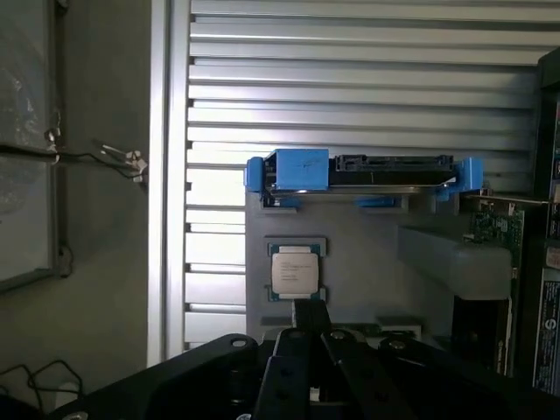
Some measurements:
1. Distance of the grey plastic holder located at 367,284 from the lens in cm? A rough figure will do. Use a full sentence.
The camera sees the grey plastic holder located at 367,284 at a depth of 33 cm.
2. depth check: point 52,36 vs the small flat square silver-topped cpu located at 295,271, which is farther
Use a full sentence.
Out of point 52,36 and the small flat square silver-topped cpu located at 295,271, the one further from the camera is point 52,36.
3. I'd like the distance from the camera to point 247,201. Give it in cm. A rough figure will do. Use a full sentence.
The camera depth at point 247,201 is 33 cm.
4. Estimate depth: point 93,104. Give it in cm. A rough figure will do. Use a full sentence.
Point 93,104 has a depth from the camera of 113 cm.
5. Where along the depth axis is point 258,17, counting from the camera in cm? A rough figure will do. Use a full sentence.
Point 258,17 lies at roughly 33 cm from the camera.
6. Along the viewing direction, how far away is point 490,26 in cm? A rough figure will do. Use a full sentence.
The photo places point 490,26 at a depth of 32 cm.
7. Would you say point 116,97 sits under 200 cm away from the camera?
Yes
